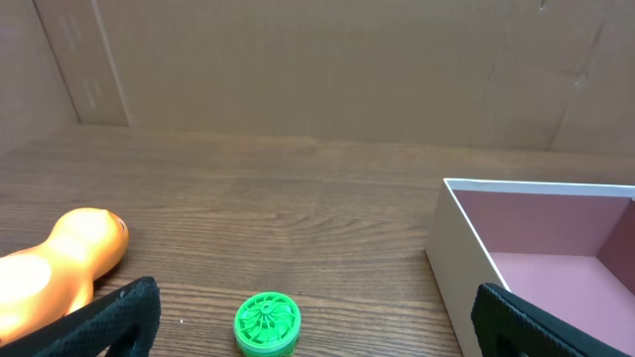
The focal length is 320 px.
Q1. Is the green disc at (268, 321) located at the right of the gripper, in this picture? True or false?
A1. False.

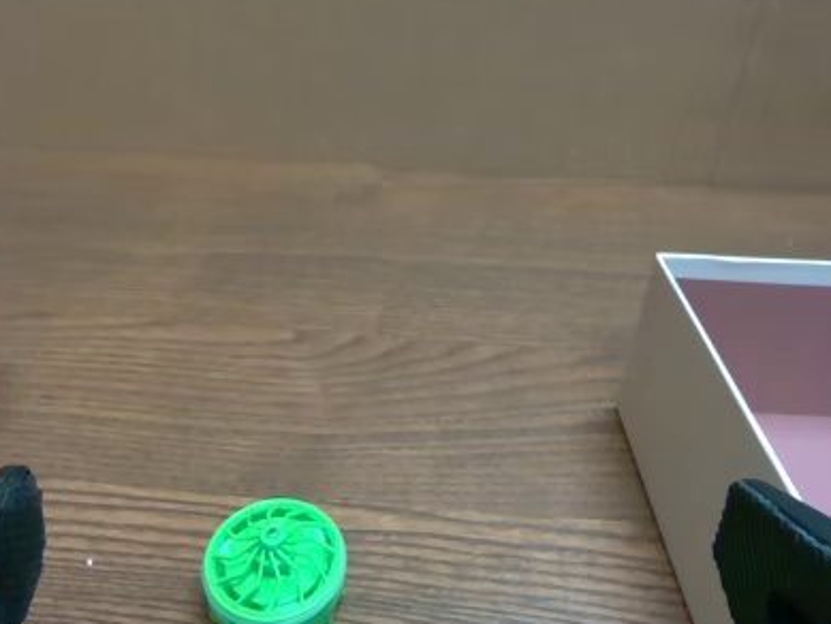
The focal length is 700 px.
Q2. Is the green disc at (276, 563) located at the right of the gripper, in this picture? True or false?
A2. False.

